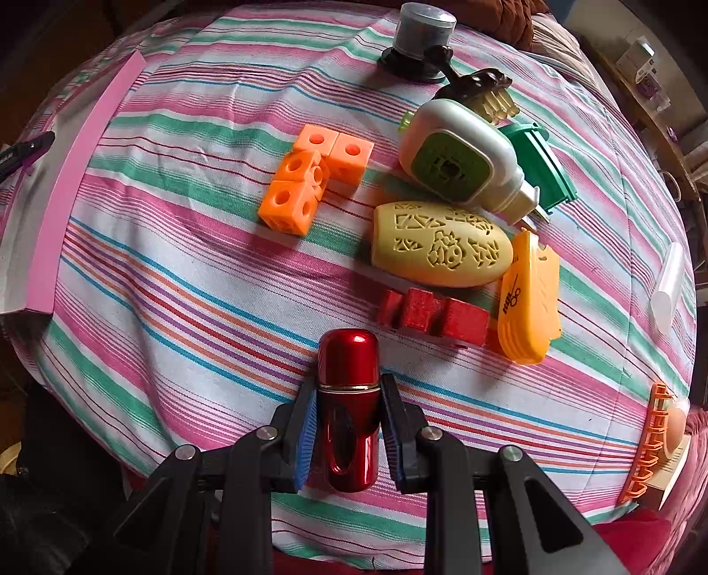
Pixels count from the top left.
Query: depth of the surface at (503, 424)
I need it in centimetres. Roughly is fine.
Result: 11 centimetres
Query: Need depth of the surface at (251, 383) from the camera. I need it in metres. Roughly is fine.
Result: 0.12 metres
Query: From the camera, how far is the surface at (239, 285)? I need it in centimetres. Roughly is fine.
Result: 12 centimetres
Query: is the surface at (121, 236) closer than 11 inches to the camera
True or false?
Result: true
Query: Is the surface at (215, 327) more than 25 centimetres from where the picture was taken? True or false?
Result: false
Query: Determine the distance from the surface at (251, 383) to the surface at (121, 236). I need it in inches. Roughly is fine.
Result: 5 inches
